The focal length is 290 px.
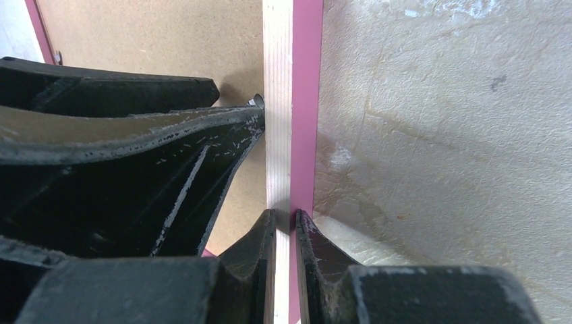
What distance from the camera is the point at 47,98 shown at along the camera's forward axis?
0.293 feet

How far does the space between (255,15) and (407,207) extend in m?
0.111

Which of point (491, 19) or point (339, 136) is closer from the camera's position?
point (491, 19)

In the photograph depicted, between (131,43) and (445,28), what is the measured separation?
20.4 cm

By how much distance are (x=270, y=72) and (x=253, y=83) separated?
0.029 m

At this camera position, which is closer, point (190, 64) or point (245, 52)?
point (245, 52)

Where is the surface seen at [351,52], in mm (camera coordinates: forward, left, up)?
(118, -24, 46)

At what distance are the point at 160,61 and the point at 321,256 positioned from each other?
0.172m

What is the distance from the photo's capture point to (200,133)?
0.100 meters

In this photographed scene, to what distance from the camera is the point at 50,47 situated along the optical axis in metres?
0.307

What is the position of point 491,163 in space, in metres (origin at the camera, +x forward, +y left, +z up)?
(0.100, -0.069, 0.001)

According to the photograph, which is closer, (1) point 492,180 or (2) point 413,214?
(1) point 492,180

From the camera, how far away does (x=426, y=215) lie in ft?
0.399

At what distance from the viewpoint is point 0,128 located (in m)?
0.051

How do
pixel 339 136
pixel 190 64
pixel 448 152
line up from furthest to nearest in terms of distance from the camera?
pixel 190 64
pixel 339 136
pixel 448 152

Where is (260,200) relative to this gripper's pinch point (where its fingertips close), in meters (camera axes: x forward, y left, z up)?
(0.030, 0.017, 0.006)

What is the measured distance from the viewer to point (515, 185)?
9.8 cm

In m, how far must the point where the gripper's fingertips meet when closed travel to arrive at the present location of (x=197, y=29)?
0.115

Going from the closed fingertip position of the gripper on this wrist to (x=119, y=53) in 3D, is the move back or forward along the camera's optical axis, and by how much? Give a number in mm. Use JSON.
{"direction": "forward", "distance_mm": 73}

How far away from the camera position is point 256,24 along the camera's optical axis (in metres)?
0.137

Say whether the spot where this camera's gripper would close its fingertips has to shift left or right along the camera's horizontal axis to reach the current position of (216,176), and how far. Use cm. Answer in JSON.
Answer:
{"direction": "left", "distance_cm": 2.8}

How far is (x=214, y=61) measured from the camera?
162mm

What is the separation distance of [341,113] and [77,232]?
0.103 m

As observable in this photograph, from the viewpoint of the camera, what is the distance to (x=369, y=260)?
0.148 meters

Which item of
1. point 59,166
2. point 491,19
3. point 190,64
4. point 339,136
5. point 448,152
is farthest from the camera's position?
point 190,64

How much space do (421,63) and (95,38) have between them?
25.5 cm

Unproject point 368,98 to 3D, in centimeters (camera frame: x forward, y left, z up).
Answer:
(12.0, -3.2, 2.8)
